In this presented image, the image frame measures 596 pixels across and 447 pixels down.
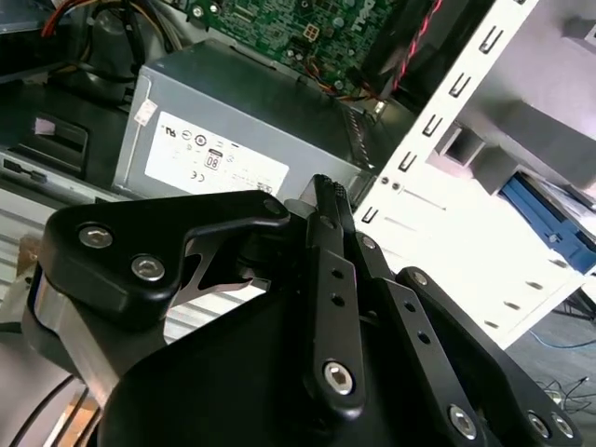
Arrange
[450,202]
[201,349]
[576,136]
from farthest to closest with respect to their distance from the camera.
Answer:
[450,202] → [576,136] → [201,349]

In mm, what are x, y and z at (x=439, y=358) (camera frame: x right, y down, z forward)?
(30, 29, 78)

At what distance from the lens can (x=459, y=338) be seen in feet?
0.324

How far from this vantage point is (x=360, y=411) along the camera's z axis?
0.061m

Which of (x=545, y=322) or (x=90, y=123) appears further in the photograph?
(x=545, y=322)

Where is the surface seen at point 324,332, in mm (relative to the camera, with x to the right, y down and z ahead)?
(5, 22, 72)

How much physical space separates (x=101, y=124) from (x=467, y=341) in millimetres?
328

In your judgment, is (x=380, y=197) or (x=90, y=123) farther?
(x=90, y=123)

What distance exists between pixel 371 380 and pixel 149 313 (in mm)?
46

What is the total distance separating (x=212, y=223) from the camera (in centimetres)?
9.5

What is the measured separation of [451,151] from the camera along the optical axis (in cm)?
33.8

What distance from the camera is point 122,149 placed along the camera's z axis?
0.700 feet

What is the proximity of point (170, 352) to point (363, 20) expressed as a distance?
0.305 meters

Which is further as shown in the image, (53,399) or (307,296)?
(53,399)

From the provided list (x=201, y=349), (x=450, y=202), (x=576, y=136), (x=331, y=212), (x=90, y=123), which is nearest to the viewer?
(x=201, y=349)

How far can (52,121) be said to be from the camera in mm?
210

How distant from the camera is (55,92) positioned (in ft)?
1.057

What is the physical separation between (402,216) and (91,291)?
381 mm

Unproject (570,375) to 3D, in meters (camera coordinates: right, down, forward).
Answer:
(1.334, 0.754, 1.779)

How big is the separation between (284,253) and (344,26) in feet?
0.828

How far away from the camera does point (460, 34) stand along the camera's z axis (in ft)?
0.568

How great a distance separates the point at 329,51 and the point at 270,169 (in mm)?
151

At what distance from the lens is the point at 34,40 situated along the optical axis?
0.896 ft
